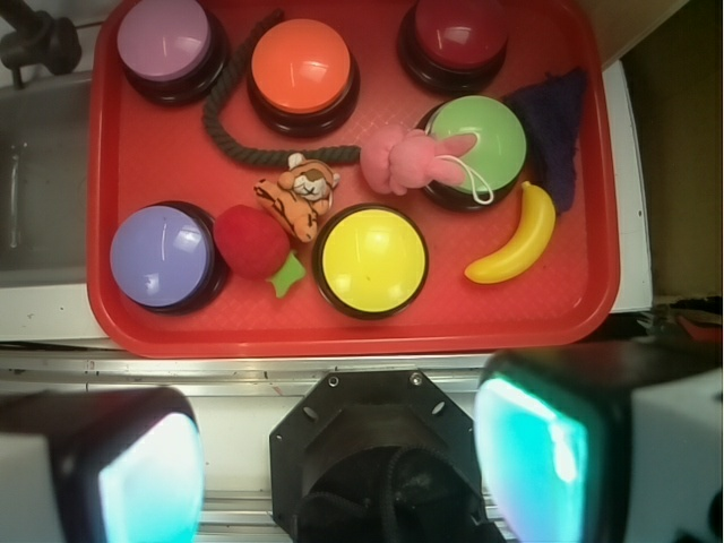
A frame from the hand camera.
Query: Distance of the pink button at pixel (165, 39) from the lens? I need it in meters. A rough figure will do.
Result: 0.26 meters
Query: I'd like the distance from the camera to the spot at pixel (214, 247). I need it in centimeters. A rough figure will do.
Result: 27 centimeters
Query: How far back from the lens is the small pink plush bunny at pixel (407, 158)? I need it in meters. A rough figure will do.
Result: 0.24 meters
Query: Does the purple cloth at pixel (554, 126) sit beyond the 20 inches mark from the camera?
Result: no
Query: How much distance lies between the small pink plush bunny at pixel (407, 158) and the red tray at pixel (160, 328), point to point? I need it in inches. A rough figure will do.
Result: 9 inches
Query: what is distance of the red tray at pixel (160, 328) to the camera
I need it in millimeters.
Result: 283 millimeters
